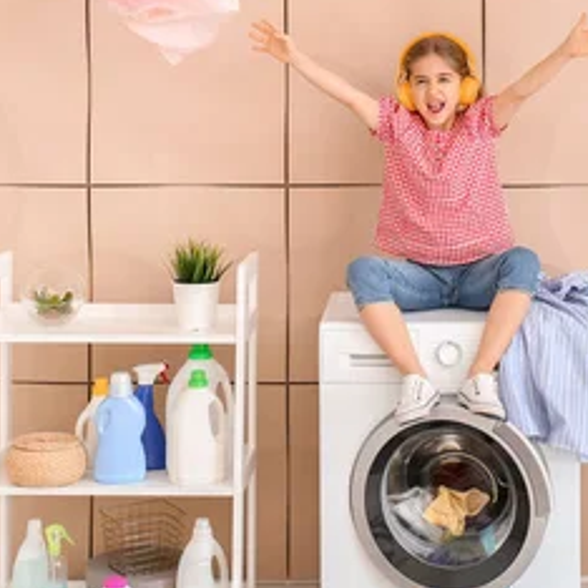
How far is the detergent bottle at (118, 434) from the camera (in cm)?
328.9
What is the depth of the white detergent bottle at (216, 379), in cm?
333.2
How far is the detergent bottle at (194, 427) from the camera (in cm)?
328.5
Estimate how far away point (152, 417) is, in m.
3.414
